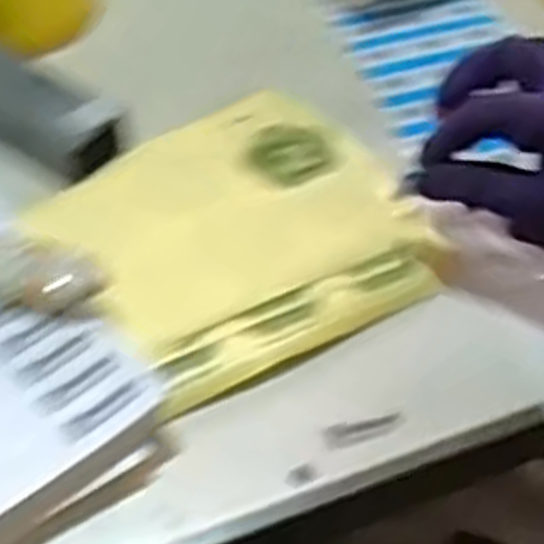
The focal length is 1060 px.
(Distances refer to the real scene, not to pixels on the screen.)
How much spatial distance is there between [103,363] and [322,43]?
28.1 centimetres

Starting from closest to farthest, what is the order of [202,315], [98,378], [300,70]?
[98,378], [202,315], [300,70]

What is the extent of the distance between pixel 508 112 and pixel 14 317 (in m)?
0.254

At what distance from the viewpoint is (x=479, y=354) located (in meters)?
0.537

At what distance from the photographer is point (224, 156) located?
1.972ft

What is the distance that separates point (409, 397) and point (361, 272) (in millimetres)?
71

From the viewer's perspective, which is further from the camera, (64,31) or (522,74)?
(64,31)

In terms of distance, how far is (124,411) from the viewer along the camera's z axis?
1.580 feet

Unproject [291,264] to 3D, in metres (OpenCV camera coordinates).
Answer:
(0.010, -0.004, 0.556)

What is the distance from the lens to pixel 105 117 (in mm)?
606

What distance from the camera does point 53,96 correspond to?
2.002 feet

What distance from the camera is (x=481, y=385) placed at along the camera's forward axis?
52.8cm

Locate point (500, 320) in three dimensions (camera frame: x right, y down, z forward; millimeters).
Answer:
(118, 25, 548)

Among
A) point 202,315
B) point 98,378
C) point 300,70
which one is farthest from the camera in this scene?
point 300,70

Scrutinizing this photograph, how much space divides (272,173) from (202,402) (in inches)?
5.78

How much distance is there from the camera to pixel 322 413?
0.519 meters

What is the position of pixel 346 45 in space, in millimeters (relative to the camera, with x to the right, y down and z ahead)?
(48, -145, 682)

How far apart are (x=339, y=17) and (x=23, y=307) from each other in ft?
1.003

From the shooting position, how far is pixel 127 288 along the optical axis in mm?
549

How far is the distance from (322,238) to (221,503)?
0.502 ft

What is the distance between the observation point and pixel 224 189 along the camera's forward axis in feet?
1.921

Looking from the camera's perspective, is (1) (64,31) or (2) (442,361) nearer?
(2) (442,361)

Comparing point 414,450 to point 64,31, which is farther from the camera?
point 64,31
